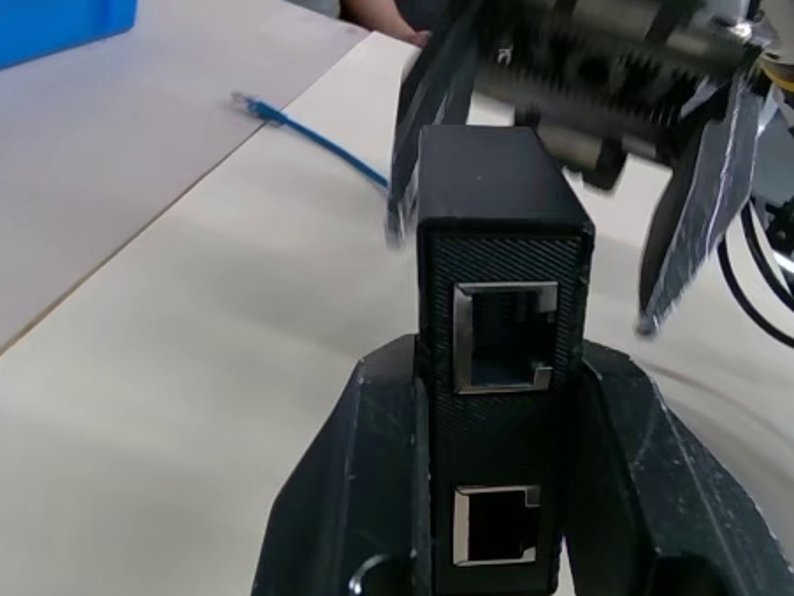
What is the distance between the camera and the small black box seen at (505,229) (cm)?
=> 7.6 cm.
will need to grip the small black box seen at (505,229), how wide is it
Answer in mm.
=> 19 mm.
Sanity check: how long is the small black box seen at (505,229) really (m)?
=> 0.066 m.
